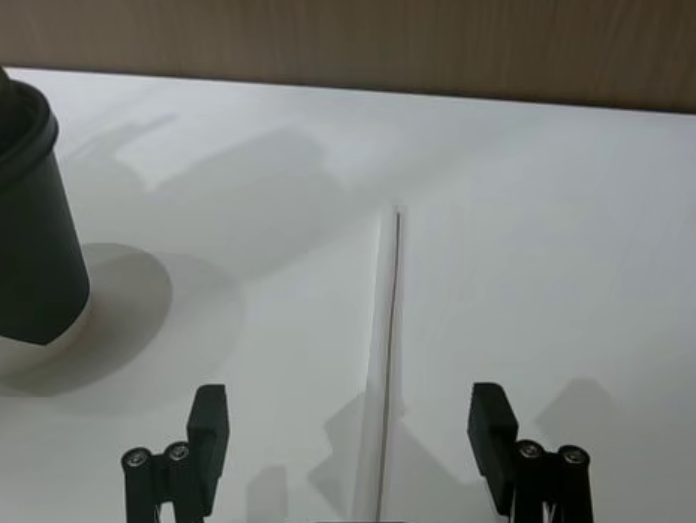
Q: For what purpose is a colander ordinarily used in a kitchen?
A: A colander is ordinarily used to drain liquid from food such as pasta or washed vegetables.
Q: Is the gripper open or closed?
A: The gripper is open.
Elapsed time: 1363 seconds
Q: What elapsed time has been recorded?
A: The recorded elapsed time is 1363 seconds.
Q: Next, the distance between the straw at [385, 348] and the point at [87, 89]. Give it in cm.
A: about 32.7 centimetres
Q: Can you tell how far the point at [87, 89] is from the camera, in cm?
A: about 43.2 centimetres
Q: How far is the point at [168, 23] from where the picture was taken, in cm?
A: about 41.6 centimetres
Q: Find the depth of the straw at [385, 348]. Give it in cm.
A: about 24.5 centimetres
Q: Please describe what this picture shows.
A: The picture shows a long, thin white object with a dark line along it lying on a white surface between the jaws of a gripper, with a dark cup-like container at the left.
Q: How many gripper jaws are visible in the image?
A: There are two gripper jaws visible.
